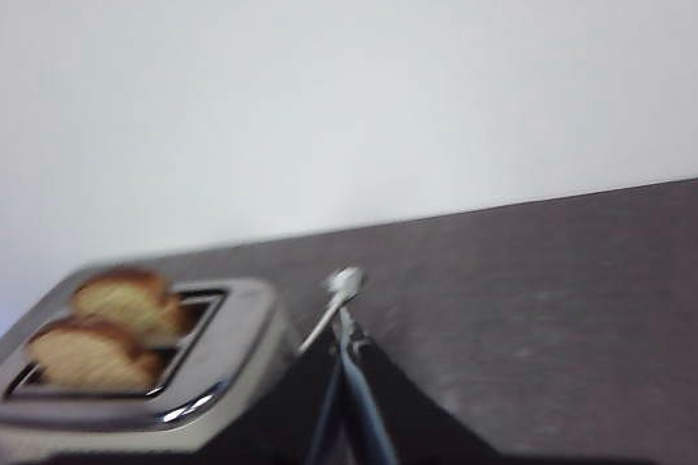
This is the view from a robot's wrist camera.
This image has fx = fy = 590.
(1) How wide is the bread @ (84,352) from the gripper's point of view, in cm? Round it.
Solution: About 6 centimetres.
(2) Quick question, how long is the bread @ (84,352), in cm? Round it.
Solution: About 11 centimetres.
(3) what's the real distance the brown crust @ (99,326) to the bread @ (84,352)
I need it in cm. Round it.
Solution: About 2 centimetres.
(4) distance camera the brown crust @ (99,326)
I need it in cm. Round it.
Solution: About 44 centimetres.
